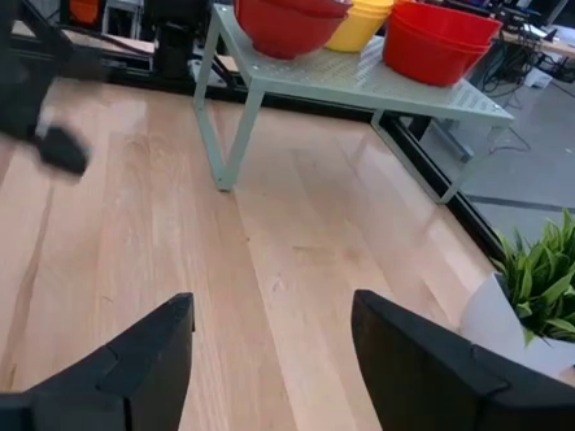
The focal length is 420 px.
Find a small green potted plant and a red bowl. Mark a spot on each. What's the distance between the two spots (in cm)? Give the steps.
Small green potted plant: pixel (554, 310), depth ~ 29.5 cm
Red bowl: pixel (286, 31), depth ~ 39.1 cm
Difference in the image plane ~ 30.3 cm
Depth difference = 39.1 - 29.5 = 9.6 cm
Total distance = sqrt(difference in the image plane**2 + depth difference**2) = sqrt(30.3**2 + 9.6**2) = 31.8 cm
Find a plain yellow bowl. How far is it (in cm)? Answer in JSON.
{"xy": [354, 31], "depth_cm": 47.7}
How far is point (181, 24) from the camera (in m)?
0.564
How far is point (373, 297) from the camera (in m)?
0.099
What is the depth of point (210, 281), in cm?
36.9
